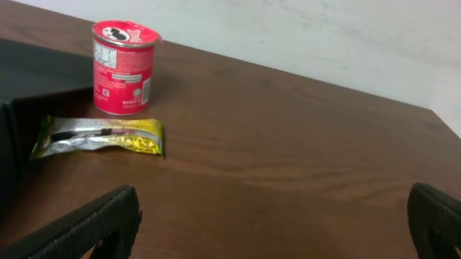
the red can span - 117 mm
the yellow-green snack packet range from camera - 281 mm
